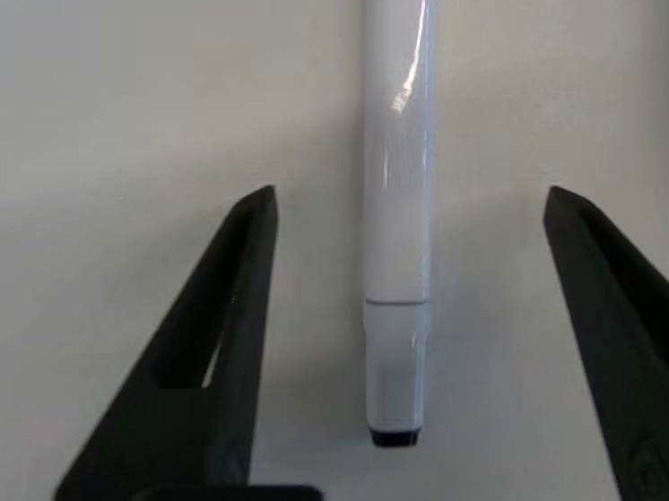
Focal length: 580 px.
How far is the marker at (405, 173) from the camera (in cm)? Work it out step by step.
Physical size ≈ 1.7 cm
Edges: (364, 173), (432, 174)
Apparent size = √((432 - 364)² + (174 - 173)²) = 68 px
Depth = focal length · physical size / apparent size = 580 · 1.7 / 68 = 14.5 cm
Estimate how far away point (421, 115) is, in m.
0.147
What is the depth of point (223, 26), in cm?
14.9
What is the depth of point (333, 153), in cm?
15.4
